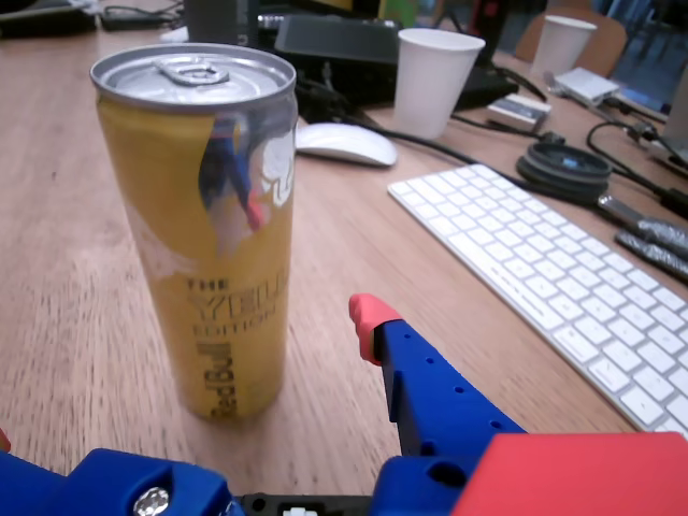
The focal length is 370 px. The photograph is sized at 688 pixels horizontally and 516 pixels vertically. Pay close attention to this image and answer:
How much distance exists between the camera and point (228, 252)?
11.8 cm

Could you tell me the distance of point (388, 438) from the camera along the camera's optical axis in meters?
0.18

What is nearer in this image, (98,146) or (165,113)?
(165,113)

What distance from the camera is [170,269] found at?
0.404 ft

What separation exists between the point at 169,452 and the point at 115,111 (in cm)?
14.2

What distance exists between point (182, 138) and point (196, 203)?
0.060 feet

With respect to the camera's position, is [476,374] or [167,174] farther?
[476,374]

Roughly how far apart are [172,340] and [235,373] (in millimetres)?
29

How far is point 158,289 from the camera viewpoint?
135 millimetres

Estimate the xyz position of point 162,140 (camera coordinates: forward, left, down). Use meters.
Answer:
(0.093, 0.038, -0.035)

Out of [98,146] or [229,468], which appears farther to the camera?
[98,146]

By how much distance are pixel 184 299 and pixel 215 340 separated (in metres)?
0.02

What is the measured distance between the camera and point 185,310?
0.13 m

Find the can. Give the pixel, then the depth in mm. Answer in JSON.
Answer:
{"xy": [205, 226], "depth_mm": 110}

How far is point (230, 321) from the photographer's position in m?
0.14

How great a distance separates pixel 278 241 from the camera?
0.13 metres

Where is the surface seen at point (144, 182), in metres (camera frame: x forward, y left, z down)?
(0.104, 0.047, -0.028)

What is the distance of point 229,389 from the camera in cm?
16.3
